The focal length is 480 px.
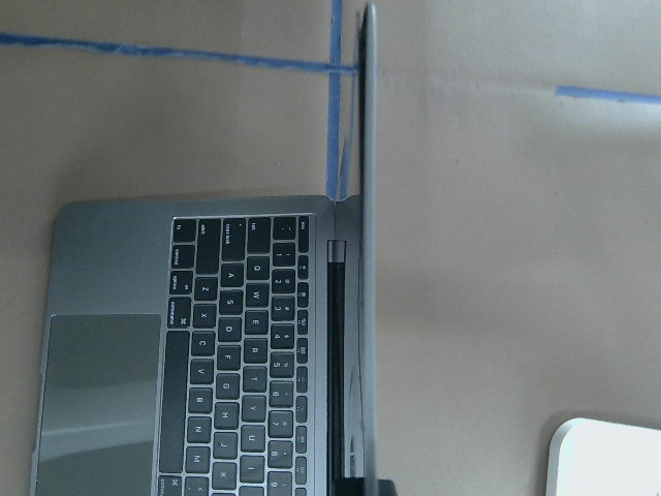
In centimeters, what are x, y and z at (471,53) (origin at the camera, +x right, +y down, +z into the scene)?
(12.9, -18.1, 44.0)

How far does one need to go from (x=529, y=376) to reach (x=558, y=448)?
0.191ft

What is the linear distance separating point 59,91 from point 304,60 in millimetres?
202

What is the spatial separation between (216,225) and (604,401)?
34.8 centimetres

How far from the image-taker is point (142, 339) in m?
0.352

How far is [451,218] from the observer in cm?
41.0

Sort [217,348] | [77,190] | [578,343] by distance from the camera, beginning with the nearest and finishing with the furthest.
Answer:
[217,348] → [77,190] → [578,343]

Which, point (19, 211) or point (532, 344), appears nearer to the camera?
point (19, 211)

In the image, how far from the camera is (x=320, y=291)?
0.361 meters

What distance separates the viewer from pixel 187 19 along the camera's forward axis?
41.2 centimetres

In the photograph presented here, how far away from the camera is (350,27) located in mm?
430

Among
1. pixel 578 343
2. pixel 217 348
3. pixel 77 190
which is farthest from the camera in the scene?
pixel 578 343

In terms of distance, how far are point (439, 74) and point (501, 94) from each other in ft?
0.196

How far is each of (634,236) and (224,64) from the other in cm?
39.0

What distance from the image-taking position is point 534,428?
1.269 feet

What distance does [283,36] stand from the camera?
420mm

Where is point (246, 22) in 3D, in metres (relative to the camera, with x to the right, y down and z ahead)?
(-0.074, -0.199, 0.418)

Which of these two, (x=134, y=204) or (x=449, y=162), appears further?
(x=449, y=162)

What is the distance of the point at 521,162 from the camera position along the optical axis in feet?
1.401

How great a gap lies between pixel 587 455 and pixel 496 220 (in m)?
0.201

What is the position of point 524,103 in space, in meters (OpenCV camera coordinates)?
(0.176, -0.134, 0.438)

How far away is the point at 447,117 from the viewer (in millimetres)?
426

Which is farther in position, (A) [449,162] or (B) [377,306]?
(A) [449,162]
